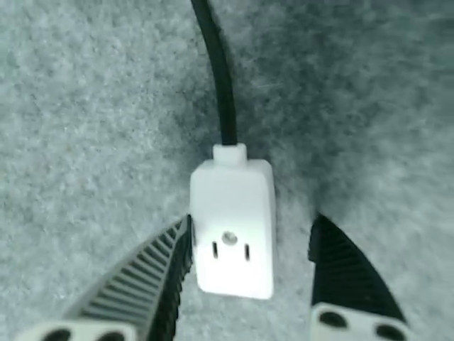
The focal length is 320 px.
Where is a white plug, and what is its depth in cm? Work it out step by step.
Position in the image: (232, 209)
Edge pixels: (233, 145), (233, 295)
Size in the image = 295 - 145 = 150 px
Real size ≈ 5.9 cm
Distance = focal length * real size / size in the image = 320 * 5.9 / 150 = 12.6 cm
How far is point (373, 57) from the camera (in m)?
0.12
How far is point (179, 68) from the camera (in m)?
0.14
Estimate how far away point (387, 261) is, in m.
0.15
